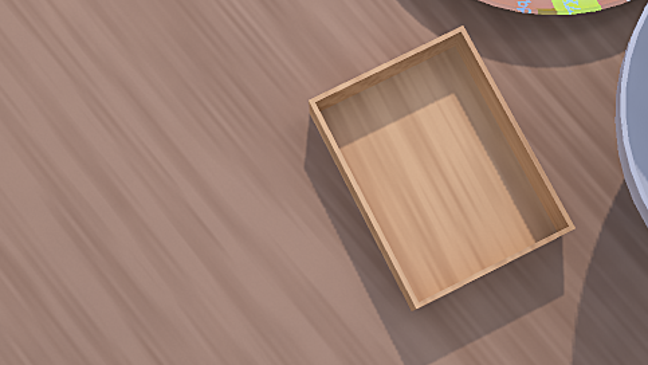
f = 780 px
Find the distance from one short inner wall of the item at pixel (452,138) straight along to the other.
77 millimeters.
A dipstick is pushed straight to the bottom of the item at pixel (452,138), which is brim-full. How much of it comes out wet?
13 millimeters.
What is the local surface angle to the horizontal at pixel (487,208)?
0 degrees.
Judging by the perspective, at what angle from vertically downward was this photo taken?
12 degrees.
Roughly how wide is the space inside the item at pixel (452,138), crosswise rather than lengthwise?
57 millimeters.
